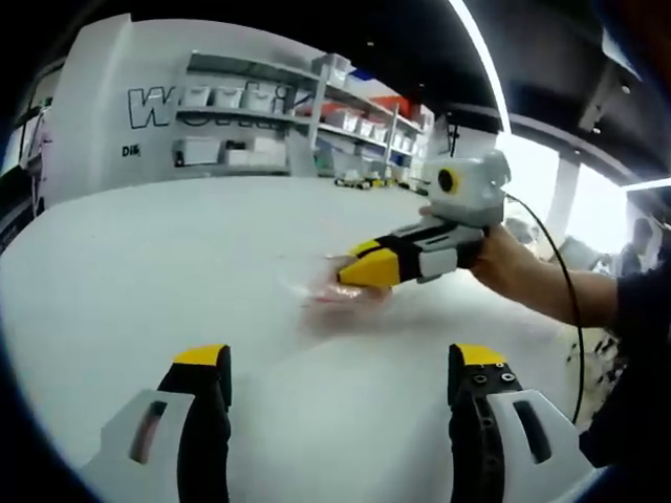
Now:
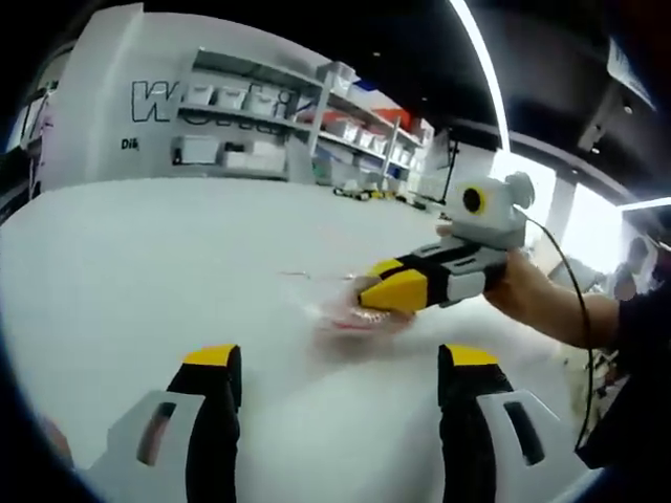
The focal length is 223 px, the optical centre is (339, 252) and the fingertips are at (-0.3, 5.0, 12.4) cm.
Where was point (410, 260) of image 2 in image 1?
[387, 240]
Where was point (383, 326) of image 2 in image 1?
[361, 300]
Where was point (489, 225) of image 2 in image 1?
[462, 204]
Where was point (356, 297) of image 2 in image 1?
[335, 275]
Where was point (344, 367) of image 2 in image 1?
[330, 341]
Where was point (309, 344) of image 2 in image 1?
[299, 321]
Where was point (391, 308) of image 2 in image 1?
[368, 284]
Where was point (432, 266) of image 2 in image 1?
[405, 245]
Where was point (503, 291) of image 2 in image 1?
[484, 268]
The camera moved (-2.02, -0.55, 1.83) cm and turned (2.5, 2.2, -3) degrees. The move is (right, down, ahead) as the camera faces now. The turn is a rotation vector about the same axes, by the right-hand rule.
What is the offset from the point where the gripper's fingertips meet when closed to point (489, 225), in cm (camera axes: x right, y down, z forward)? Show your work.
Match in image 1: (462, 204)
Lens distortion: too large to triangulate
Depth by eye ≈ 16.9 cm
Right of the camera ≈ 13.6 cm
Down from the camera ≈ -2.4 cm
Offset = (right, down, depth) - fingertips = (13.6, -2.4, 16.9) - (-0.3, 5.0, 12.4) = (13.9, -7.4, 4.5) cm
Would the fingertips close on that exact spot? no
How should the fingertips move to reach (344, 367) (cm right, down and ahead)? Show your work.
Match in image 1: (330, 341)
Lens distortion: small
With the camera's turn undone = (330, 341) rotated by (-2.5, -2.2, 3) degrees = (316, 352)
Shift in x = 316 - 344 = -28 px
Pixels from centre = 316 - 339 = -23 px
Depth = (focal length * move right - pixels from centre * move ahead) / shift = (223 * (-2.02) - (-23) * 1.83) / (-28) = (-450.46 - (-42.09)) / (-28) = -408.37 / (-28) = 14.6 cm
Right of the camera ≈ 0.3 cm
Down from the camera ≈ 8.4 cm
Offset = (right, down, depth) - fingertips = (0.3, 8.4, 14.6) - (-0.3, 5.0, 12.4) = (0.6, 3.4, 2.2) cm
Would the fingertips close on that exact spot? no
